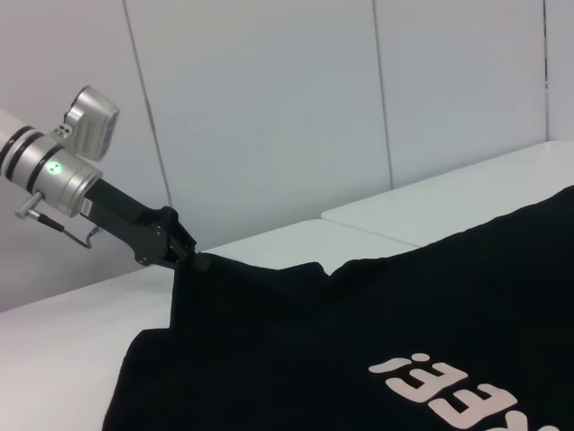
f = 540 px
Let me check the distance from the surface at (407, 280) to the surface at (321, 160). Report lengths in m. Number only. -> 0.401
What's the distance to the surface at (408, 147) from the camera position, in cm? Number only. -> 100.3
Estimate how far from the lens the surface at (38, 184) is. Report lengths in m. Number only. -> 0.604
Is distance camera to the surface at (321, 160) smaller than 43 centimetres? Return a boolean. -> false
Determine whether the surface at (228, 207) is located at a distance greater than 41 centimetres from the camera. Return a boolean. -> true
